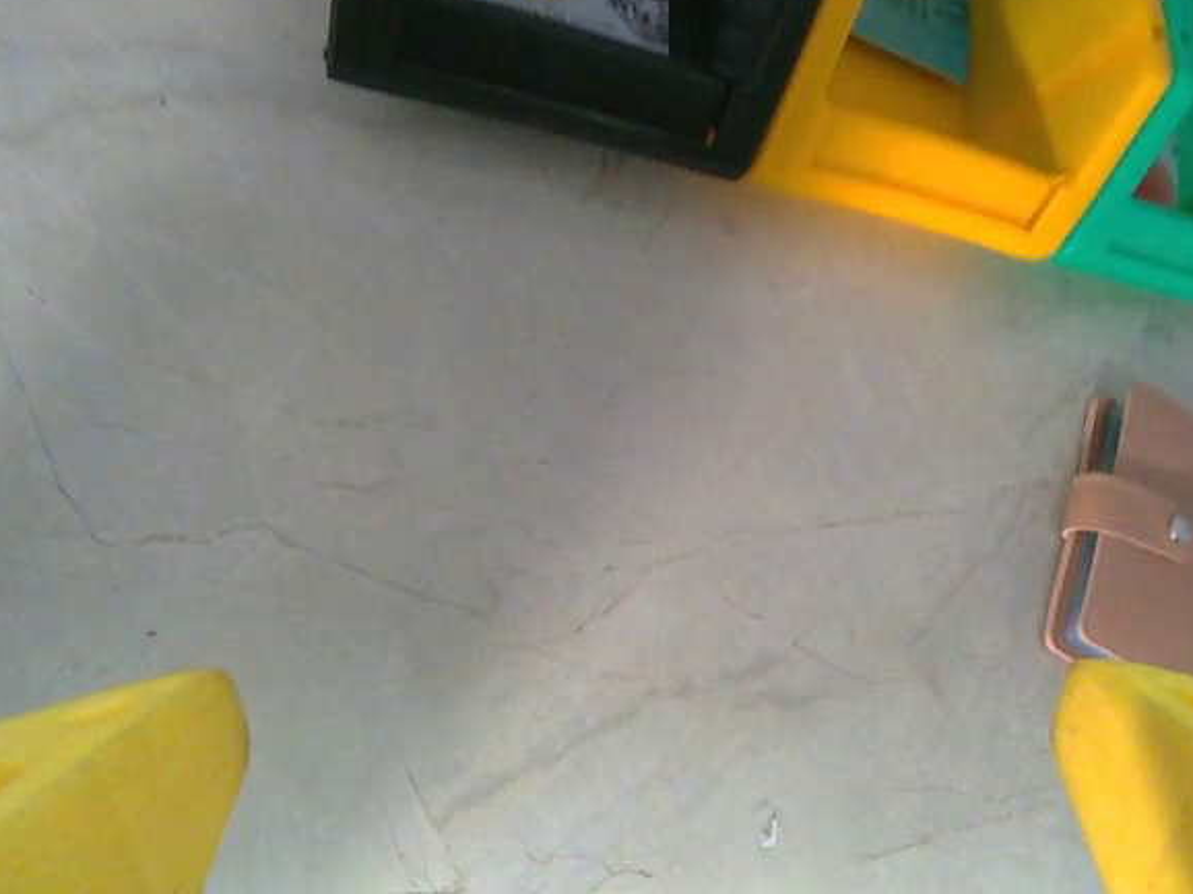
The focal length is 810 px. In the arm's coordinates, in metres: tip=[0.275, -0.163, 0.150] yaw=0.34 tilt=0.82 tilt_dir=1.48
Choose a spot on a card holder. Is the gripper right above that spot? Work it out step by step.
Card holder: pixel (1158, 531)
Spot straight below the gripper: (437, 667)
Error right in the image ≈ 0.241 m
Error up in the image ≈ 0.040 m
Image right, in the arm's axes = (cos(yaw), sin(yaw)) = (cos(0.34), sin(0.34)) = (0.943, 0.333)
Image up, in the arm's axes = (-sin(yaw), cos(yaw)) = (-0.333, 0.943)
Move = error right × image right + error up × image up = 0.241 × (0.943, 0.333) + 0.040 × (-0.333, 0.943) = (0.214, 0.118) m
Target = tip + move = (0.275, -0.163) + (0.214, 0.118) = (0.489, -0.045) m
Distance to move = √(0.214² + 0.118²) = 0.244 m
Lined up (within 0.02 m)? 0.244 ≥ 0.02, so no
